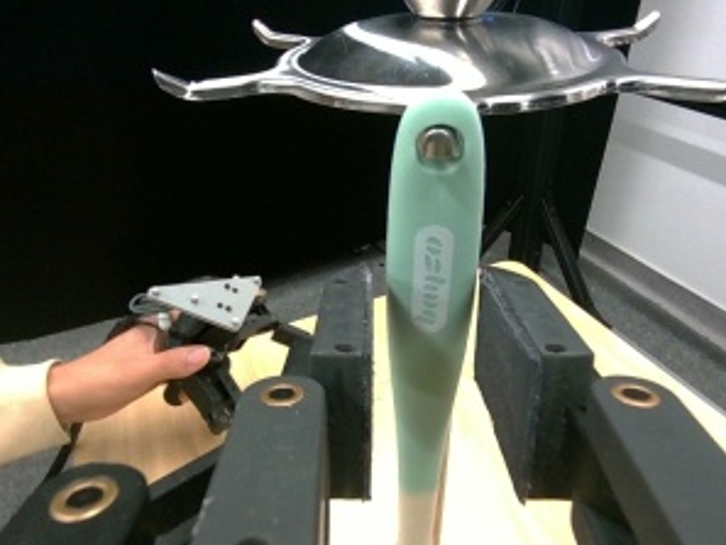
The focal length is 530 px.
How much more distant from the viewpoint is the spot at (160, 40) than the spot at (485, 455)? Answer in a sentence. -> Depth difference is 75.5 centimetres.
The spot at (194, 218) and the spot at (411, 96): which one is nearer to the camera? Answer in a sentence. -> The spot at (411, 96) is nearer.
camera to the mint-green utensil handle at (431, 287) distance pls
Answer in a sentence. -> I'd estimate 10.5 centimetres.
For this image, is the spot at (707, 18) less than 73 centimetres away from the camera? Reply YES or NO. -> NO
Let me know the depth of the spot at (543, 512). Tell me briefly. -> Estimated at 44.3 centimetres.
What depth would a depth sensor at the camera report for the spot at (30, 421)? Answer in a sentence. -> The depth is 43.1 centimetres.
